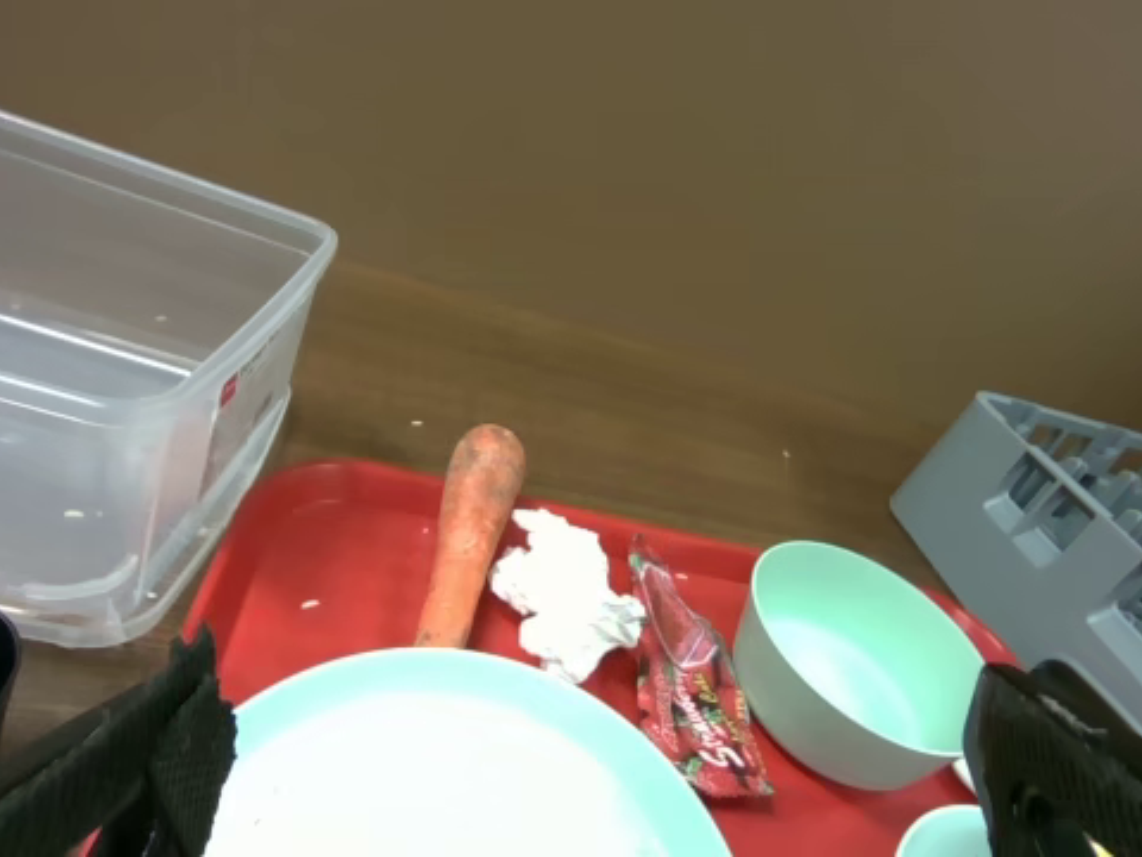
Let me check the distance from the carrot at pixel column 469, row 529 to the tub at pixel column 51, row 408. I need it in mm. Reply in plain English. Measured point to point, the carrot and the tub are 160 mm apart.
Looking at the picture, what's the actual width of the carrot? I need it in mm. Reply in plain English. Side to side, the width of the carrot is about 25 mm.
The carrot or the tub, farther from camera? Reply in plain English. Given the carrot and the tub, the farther one from the lens is the carrot.
